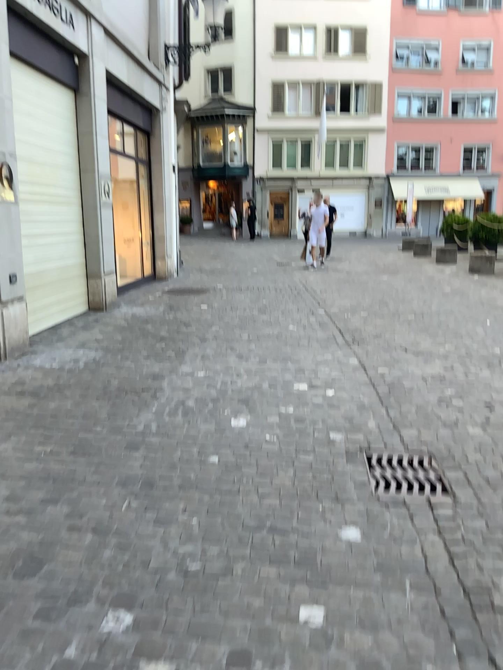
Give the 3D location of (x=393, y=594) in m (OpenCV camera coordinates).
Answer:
(0.50, 0.94, 1.96)

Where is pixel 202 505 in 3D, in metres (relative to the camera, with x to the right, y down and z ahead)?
(-0.22, 0.81, 2.55)

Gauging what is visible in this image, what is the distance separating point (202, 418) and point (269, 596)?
179cm

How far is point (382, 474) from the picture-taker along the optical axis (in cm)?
293

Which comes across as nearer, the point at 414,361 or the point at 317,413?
the point at 317,413

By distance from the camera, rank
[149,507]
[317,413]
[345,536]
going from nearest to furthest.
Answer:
1. [345,536]
2. [149,507]
3. [317,413]

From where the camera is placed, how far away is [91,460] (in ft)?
9.71

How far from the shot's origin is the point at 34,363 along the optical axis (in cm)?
473

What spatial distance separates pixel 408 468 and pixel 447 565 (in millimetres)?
876

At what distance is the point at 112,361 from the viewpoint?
4.83 metres

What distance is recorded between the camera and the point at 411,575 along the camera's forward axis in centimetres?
206

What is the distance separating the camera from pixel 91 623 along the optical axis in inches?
69.8

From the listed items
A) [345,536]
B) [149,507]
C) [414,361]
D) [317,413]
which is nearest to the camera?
[345,536]

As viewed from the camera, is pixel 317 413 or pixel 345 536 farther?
pixel 317 413

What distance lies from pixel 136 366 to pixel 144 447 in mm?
1637

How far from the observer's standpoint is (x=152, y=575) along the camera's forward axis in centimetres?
202

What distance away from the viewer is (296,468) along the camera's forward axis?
2.97 meters

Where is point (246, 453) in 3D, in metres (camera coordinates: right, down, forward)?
(-0.02, 0.71, 3.14)

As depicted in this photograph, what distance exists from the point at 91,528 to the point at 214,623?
779mm

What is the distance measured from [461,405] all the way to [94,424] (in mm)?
2496

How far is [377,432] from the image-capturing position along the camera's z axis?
350cm

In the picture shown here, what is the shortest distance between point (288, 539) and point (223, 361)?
271cm
